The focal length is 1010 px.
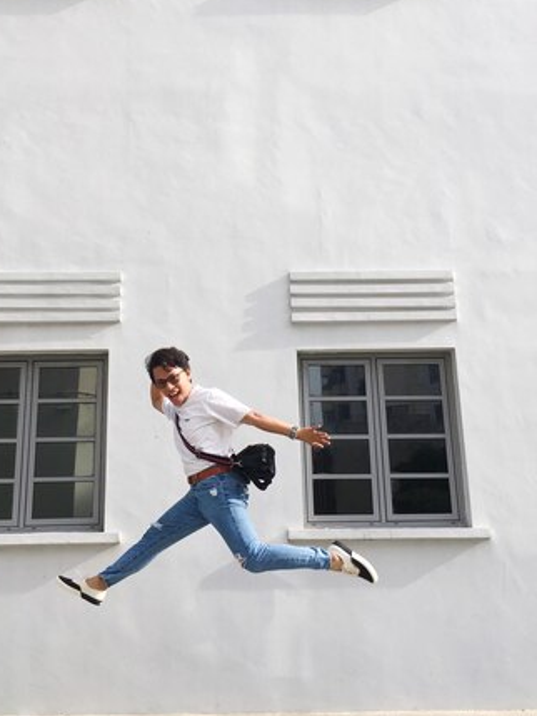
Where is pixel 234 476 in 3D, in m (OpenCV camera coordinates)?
(-0.19, 0.67, 5.80)

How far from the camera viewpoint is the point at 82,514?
7.71m

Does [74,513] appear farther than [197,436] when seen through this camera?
Yes

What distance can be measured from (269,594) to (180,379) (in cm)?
232

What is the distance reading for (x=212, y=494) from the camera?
5744 mm

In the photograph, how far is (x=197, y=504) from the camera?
585 centimetres

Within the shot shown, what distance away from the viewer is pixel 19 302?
25.6 feet

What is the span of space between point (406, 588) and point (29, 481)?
115 inches

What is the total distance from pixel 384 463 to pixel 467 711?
1.84 meters

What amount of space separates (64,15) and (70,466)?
3.81 metres

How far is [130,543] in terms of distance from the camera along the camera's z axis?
7.47 m

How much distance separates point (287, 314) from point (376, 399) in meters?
0.96

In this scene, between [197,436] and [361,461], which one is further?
[361,461]

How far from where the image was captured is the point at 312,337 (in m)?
7.95

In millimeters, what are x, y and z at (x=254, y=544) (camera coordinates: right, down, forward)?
(-80, 1033, 5690)

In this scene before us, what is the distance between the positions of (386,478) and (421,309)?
1349 millimetres

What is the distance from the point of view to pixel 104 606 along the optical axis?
7422 millimetres

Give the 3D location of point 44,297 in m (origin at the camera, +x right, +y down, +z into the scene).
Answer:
(-1.75, -0.47, 7.82)

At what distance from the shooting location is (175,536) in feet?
19.5

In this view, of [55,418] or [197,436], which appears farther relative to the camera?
[55,418]

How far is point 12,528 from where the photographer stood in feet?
25.0
